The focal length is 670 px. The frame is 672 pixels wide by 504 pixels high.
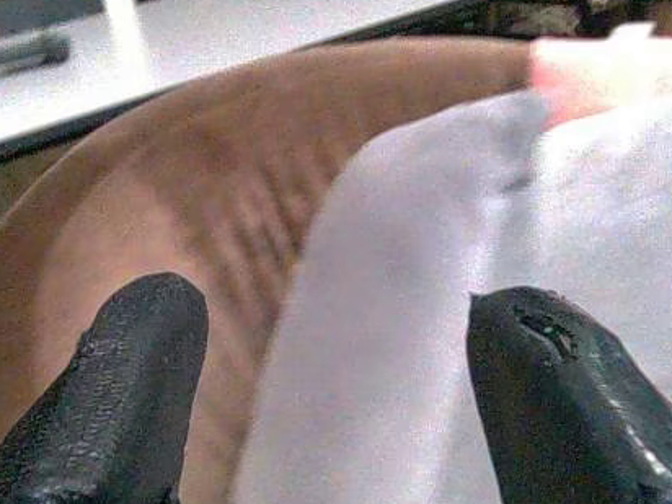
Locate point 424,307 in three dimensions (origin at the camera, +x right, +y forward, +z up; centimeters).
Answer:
(5.5, 42.1, -3.5)

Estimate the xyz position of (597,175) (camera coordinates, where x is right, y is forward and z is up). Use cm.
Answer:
(19.4, 51.0, 5.7)

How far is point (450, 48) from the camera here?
2.722 feet

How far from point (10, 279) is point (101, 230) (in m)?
0.08

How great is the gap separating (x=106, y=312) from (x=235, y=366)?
54.9cm

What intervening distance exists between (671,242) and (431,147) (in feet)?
0.57

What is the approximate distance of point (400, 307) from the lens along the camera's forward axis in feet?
1.41

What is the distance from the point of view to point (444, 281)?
0.42m

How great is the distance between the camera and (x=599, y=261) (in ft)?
1.57

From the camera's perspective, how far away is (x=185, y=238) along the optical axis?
0.61 m

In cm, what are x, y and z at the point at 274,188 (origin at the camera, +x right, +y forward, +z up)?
(-6.2, 67.5, 6.4)

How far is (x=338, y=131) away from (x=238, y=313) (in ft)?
0.77

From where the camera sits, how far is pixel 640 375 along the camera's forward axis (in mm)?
75

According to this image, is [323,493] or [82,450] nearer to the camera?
[82,450]

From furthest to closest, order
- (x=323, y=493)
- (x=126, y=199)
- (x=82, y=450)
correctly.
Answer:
1. (x=126, y=199)
2. (x=323, y=493)
3. (x=82, y=450)

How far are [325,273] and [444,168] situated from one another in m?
0.11

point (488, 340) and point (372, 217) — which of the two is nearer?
point (488, 340)

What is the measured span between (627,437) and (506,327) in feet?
0.08

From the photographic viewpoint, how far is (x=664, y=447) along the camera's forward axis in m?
0.07

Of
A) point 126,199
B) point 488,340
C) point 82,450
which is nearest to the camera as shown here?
point 82,450

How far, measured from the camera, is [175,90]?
717 mm

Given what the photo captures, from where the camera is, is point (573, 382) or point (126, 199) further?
point (126, 199)

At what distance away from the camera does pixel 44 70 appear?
0.91 m
